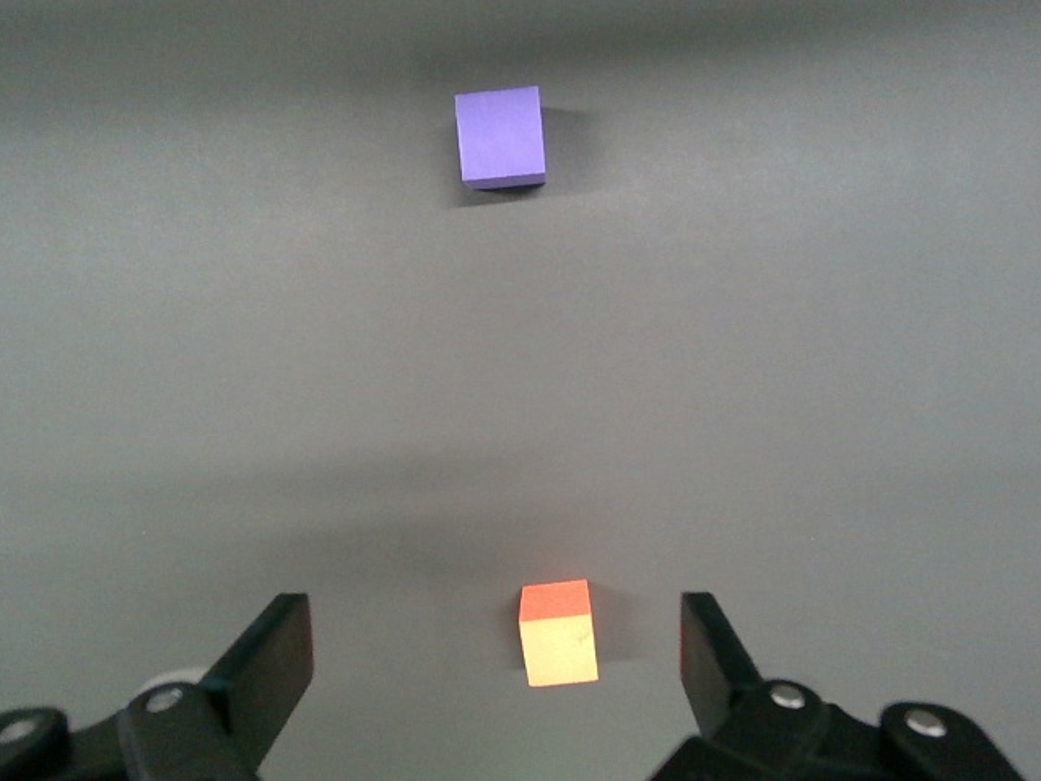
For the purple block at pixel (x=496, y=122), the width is 5.9 centimeters.
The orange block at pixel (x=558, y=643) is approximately 6.2 centimeters in width.
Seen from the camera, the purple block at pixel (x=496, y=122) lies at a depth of 44.6 centimeters.
